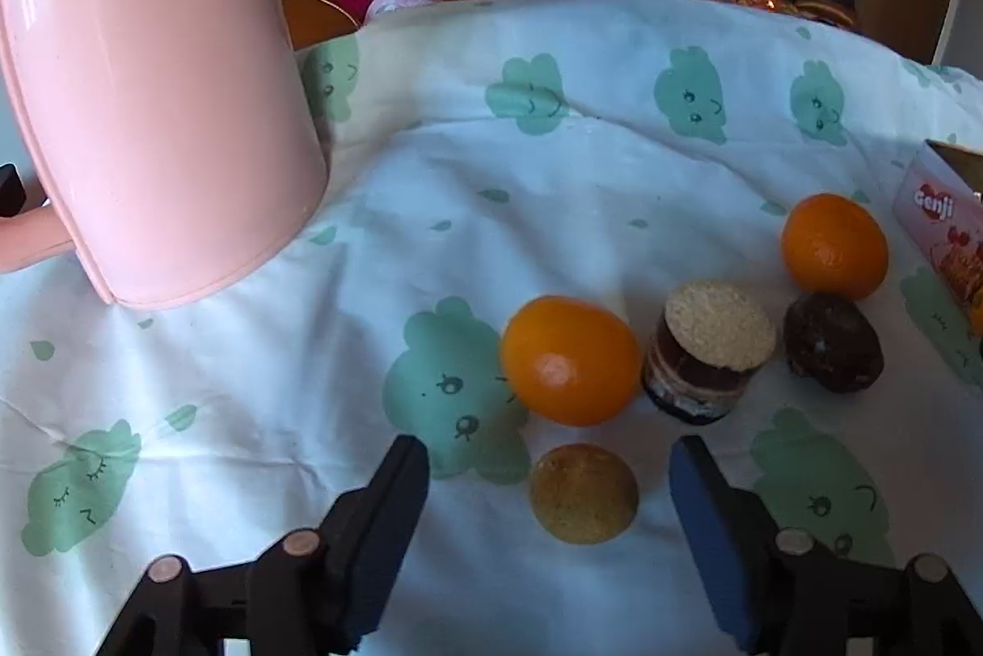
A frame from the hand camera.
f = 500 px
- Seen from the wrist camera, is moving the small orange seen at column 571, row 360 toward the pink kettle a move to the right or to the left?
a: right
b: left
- b
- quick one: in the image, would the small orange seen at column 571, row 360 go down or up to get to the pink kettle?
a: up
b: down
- a
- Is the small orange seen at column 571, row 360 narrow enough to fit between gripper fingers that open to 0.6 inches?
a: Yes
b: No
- b
